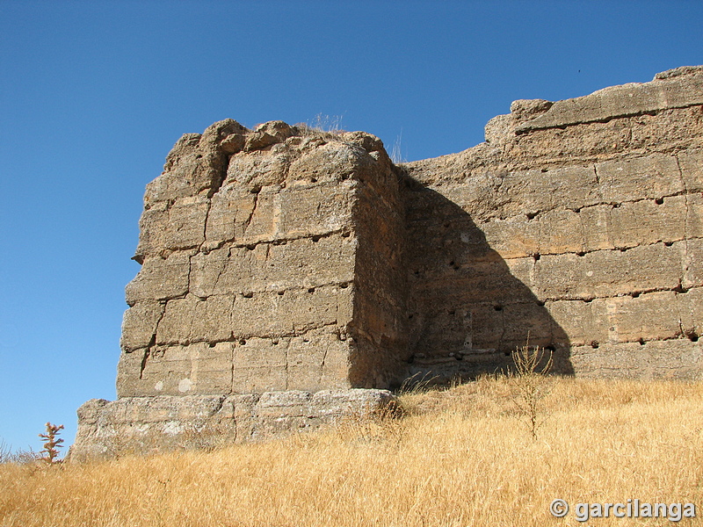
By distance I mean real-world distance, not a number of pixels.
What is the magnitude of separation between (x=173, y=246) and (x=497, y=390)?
15.1 ft

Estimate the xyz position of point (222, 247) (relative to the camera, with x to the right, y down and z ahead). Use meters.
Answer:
(-1.69, -0.21, 8.56)

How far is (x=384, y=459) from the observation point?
5109 mm

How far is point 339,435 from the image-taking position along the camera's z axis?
6398mm

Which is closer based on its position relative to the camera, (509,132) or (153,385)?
(153,385)

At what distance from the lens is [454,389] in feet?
25.6

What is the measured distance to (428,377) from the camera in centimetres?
848

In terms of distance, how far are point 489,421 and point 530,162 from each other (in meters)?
4.41

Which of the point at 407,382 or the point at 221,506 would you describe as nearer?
the point at 221,506

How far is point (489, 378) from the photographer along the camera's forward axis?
8.02m

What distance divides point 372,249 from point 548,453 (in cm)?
400

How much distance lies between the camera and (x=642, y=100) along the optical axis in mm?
9188

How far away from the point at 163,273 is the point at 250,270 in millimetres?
1312

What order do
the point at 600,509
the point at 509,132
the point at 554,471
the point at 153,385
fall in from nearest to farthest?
the point at 600,509
the point at 554,471
the point at 153,385
the point at 509,132

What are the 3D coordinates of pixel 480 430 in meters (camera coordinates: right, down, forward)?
(1.18, 1.53, 5.97)

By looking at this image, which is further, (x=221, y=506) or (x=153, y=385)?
(x=153, y=385)

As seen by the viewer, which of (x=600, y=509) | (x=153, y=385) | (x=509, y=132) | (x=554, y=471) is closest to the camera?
(x=600, y=509)

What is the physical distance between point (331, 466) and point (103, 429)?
13.2ft

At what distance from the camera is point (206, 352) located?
319 inches

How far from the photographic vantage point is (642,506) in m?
3.71

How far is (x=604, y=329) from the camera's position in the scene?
8242 millimetres

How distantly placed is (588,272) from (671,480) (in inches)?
191

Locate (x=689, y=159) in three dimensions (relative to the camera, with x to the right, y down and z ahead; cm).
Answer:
(448, -138, 867)
